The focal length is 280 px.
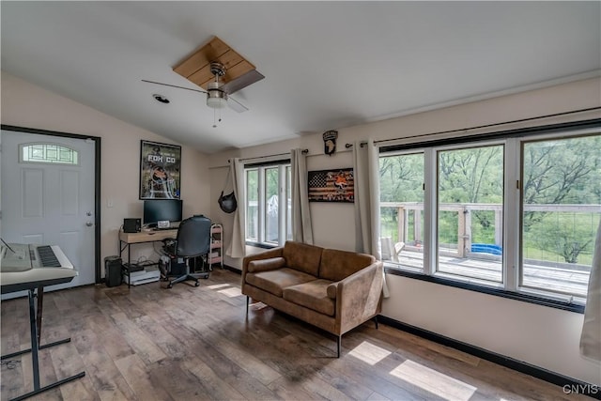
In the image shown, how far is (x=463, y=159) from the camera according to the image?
2.63 metres

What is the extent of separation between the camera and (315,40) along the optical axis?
203 cm

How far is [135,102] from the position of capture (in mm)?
3688

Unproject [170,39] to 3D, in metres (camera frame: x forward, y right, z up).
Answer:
(2.30, -1.07, 1.32)

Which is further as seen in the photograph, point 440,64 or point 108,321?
point 108,321

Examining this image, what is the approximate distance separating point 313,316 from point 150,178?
3.79m

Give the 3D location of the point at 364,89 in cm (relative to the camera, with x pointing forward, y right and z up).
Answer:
(254, 58, 101)

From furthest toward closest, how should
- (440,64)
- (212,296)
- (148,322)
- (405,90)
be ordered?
1. (212,296)
2. (148,322)
3. (405,90)
4. (440,64)

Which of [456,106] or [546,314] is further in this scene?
[456,106]

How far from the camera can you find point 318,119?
3264mm

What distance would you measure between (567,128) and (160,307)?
429cm

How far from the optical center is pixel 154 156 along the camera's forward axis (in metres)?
4.84

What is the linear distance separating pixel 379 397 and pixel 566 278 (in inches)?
66.7

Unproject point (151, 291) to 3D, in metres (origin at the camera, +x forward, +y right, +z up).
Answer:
(3.95, -2.10, -1.29)

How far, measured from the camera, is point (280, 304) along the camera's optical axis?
9.45ft

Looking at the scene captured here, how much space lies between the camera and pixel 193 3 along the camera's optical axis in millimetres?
1877

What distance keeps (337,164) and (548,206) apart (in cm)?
200

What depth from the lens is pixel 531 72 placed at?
1.98m

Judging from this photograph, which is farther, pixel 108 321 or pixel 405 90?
pixel 108 321

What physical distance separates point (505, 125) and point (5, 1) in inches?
161

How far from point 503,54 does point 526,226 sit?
4.41 ft

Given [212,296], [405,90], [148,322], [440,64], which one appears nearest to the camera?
[440,64]

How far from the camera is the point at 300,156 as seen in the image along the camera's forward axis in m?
3.68
